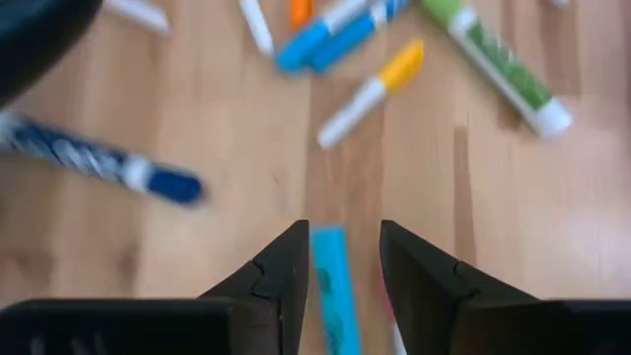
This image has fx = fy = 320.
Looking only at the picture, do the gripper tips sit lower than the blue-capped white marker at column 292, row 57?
Yes.
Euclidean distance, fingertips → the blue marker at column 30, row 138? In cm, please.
17.4 cm.
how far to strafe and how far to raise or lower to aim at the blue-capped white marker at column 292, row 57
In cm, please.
Left 2.6 cm; up 5.9 cm.
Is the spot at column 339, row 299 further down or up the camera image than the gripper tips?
Down.
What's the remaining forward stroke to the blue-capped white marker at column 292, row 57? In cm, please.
10.6 cm.
